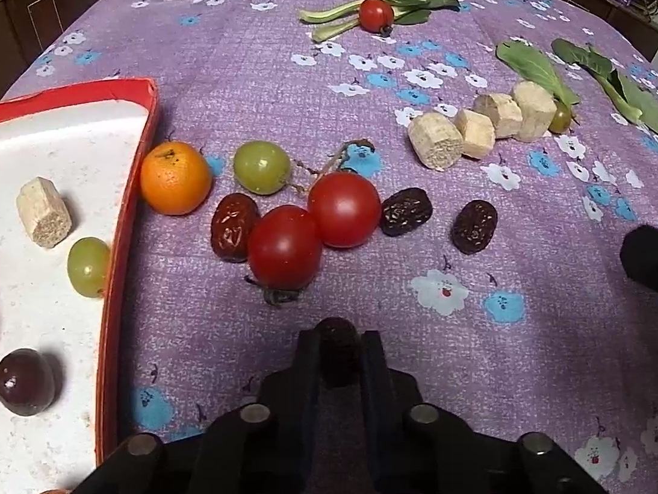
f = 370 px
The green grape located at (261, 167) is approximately 2.7cm in width.
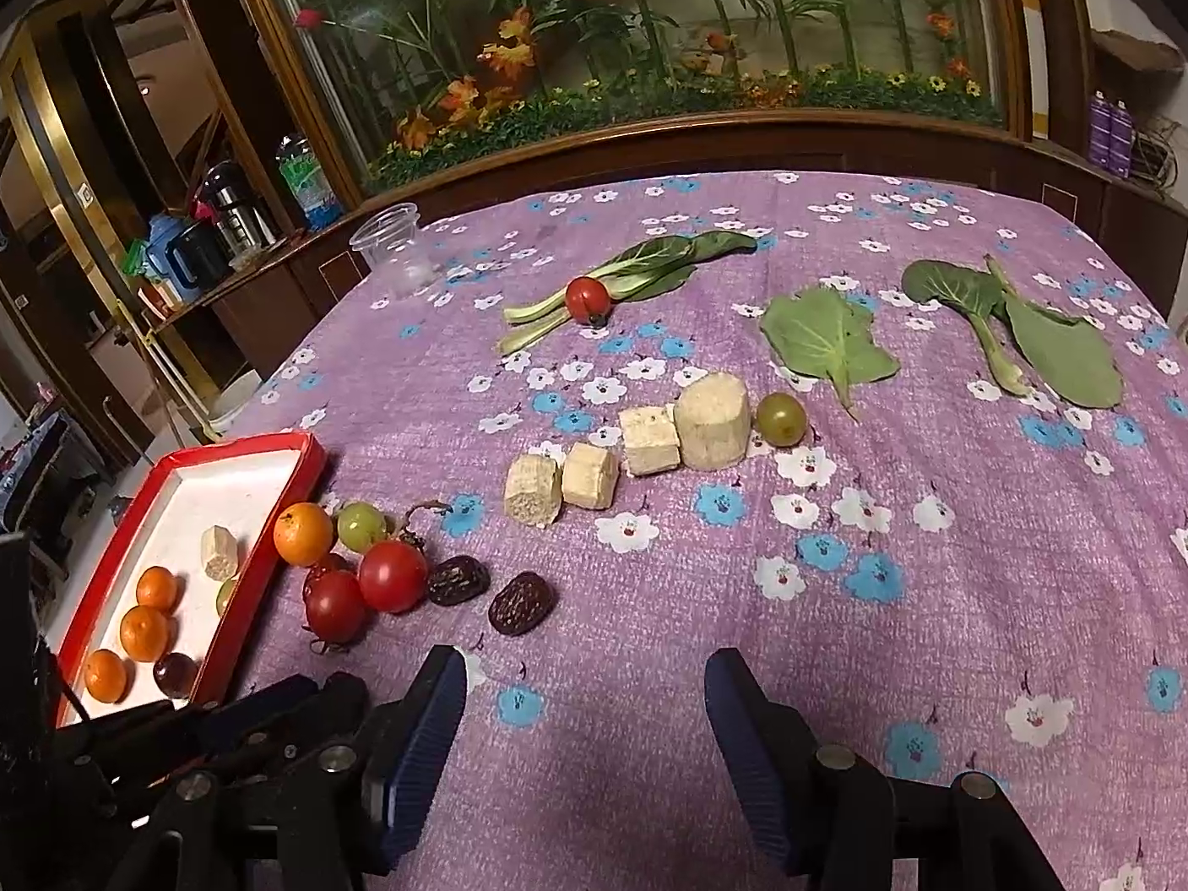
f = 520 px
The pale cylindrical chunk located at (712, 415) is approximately 3.3cm in width.
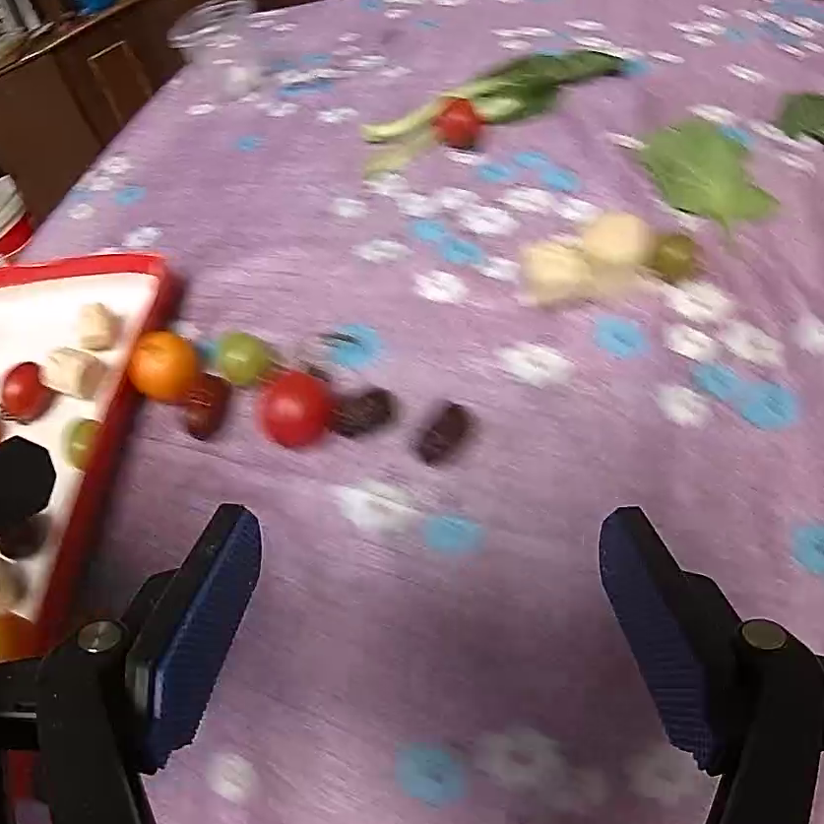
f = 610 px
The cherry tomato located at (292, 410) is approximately 3.0cm in width.
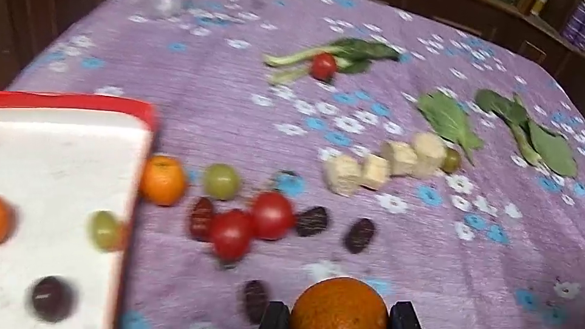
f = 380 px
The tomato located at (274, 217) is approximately 2.6cm in width.
